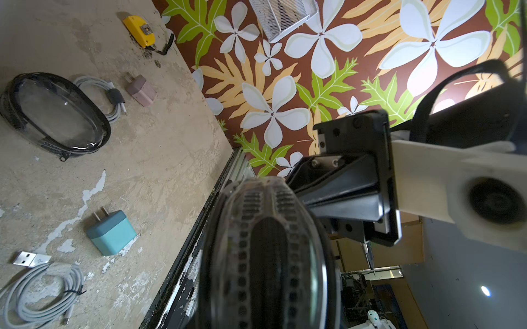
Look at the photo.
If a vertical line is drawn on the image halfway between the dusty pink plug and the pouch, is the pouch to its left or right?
left

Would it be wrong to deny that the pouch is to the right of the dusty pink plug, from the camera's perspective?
no

